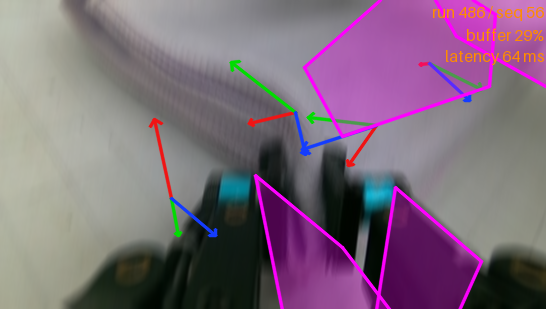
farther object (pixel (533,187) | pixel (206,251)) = pixel (533,187)
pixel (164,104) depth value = 11.7 cm
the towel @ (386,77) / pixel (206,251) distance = 15.6 cm
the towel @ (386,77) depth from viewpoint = 17.0 cm
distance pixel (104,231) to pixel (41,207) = 2.3 cm
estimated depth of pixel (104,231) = 9.5 cm
